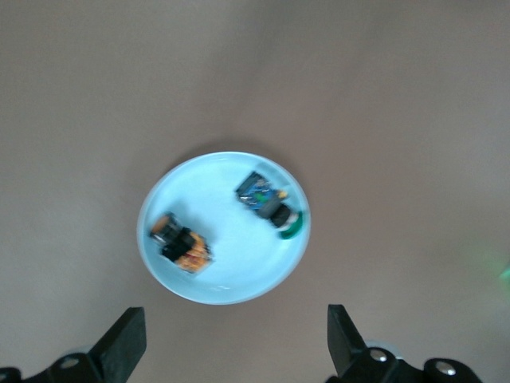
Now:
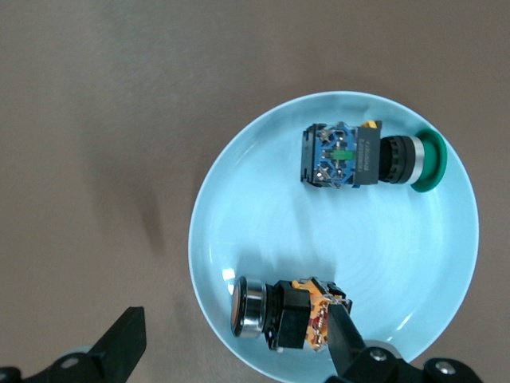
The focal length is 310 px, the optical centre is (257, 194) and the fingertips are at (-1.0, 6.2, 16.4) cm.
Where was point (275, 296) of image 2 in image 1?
[179, 232]
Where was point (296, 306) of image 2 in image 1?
[185, 243]
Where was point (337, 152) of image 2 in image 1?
[259, 195]
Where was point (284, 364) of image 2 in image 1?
[159, 266]
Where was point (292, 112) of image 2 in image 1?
[255, 159]
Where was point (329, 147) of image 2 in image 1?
[258, 190]
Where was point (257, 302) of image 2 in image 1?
[170, 229]
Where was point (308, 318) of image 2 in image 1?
[185, 252]
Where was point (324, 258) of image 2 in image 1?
[216, 233]
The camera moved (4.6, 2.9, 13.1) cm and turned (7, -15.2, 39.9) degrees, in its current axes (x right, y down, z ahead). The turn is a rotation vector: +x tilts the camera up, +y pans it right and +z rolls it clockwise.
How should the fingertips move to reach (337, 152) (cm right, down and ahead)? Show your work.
Same point in image 1: (259, 195)
Lens distortion: small
Without the rotation = (259, 195) rotated by (-7, 15.2, -39.9) degrees = (350, 201)
Parallax in y = 201 − 152 = 49 px
Pixels from centre = 201 − 194 = 7 px
Depth = (focal length × move down − pixels from centre × move ahead) / parallax = (310 × 2.9 − 7 × 13.1) / 49 = (899 − 91.7) / 49 = 807.3 / 49 = 16.5 cm
Right of the camera = (x − centre x) × depth / focal length = (337 − 257) × 16.5 / 310 = 4.3 cm
Down from the camera = (y − centre y) × depth / focal length = (152 − 194) × 16.5 / 310 = -2.2 cm
Offset = (right, down, depth) − fingertips = (4.3, -2.2, 16.5) − (-1.0, 6.2, 16.4) = (5.3, -8.4, 0.1) cm
Between the fingers? no
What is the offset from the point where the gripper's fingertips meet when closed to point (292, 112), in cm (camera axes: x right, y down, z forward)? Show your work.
Same point in image 1: (255, 159)
Lens distortion: small
Without the rotation = (255, 159) rotated by (-7, 15.2, -39.9) degrees = (322, 175)
Parallax in y = 175 − 112 = 63 px
Pixels from centre = 175 − 194 = -19 px
Depth = (focal length × move down − pixels from centre × move ahead) / parallax = (310 × 2.9 − (-19) × 13.1) / 63 = (899 − (-248.9)) / 63 = 1147.9 / 63 = 18.2 cm
Right of the camera = (x − centre x) × depth / focal length = (292 − 257) × 18.2 / 310 = 2.1 cm
Down from the camera = (y − centre y) × depth / focal length = (112 − 194) × 18.2 / 310 = -4.8 cm
Offset = (right, down, depth) − fingertips = (2.1, -4.8, 18.2) − (-1.0, 6.2, 16.4) = (3.1, -11.0, 1.8) cm
Between the fingers? no
